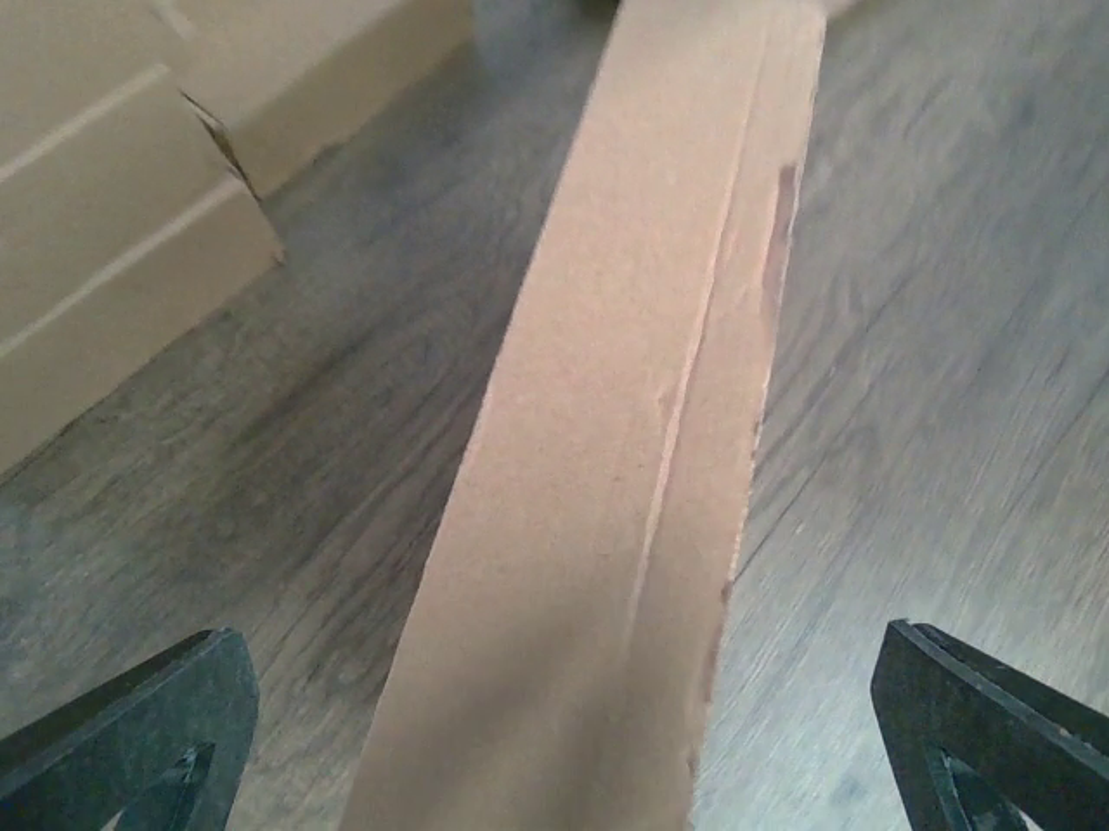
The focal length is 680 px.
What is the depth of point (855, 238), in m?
0.400
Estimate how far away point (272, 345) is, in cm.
35.2
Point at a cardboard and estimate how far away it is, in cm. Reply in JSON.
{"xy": [544, 705], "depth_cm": 13.0}
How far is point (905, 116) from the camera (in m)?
0.437
